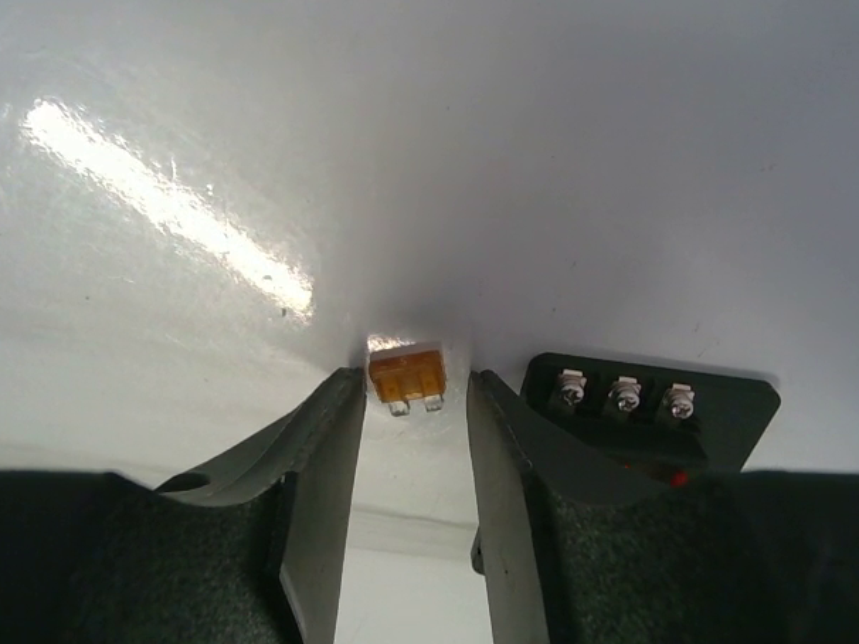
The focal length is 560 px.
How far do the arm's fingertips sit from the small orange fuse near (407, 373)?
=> 0.9 cm
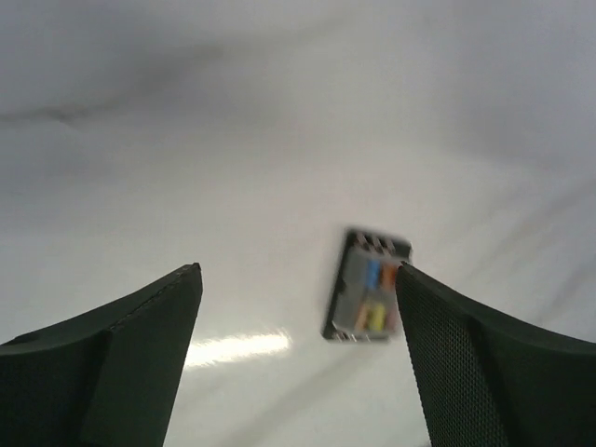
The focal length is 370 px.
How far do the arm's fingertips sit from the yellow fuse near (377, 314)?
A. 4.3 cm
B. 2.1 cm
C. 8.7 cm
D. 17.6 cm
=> D
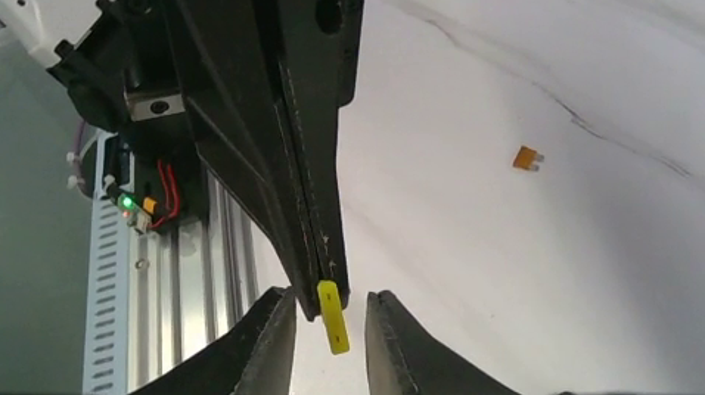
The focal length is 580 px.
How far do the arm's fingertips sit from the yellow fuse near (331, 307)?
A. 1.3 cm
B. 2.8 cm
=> A
